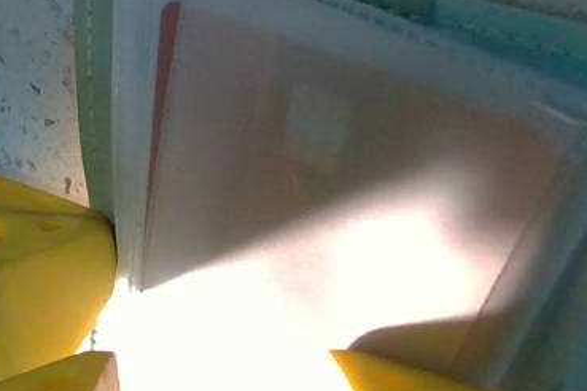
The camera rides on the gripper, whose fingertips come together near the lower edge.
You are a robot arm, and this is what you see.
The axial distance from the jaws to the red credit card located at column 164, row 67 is 0.022 meters.
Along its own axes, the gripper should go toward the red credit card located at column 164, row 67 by 0.009 meters left and 0.042 meters up.
